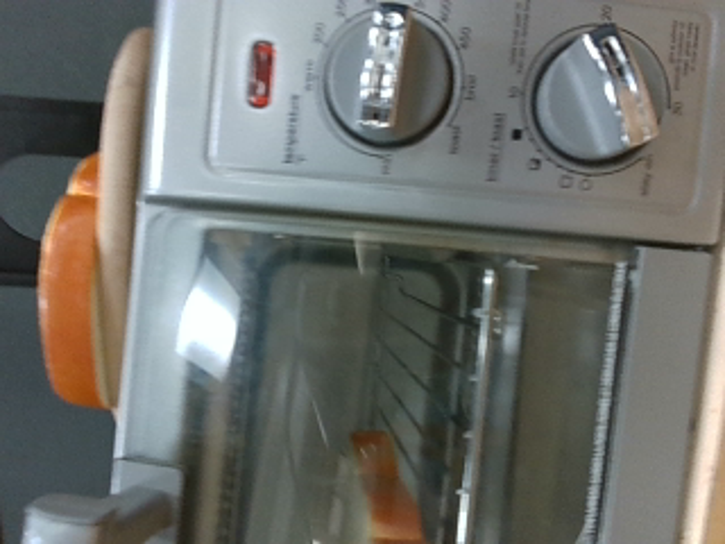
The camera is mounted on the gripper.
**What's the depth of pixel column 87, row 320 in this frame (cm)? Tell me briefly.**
Close to 27.3 cm.

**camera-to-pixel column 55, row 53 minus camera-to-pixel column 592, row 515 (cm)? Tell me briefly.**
24.6 cm more distance.

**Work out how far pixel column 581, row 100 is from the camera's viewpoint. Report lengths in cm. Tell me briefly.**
It's 19.7 cm away.

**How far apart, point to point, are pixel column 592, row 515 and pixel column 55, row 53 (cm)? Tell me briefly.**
I get 43.8 cm.

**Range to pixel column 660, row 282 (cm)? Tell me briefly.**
The camera is 21.1 cm from pixel column 660, row 282.

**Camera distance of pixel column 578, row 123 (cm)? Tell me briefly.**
That's 19.9 cm.

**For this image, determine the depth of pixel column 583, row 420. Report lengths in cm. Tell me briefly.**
The camera is 22.3 cm from pixel column 583, row 420.

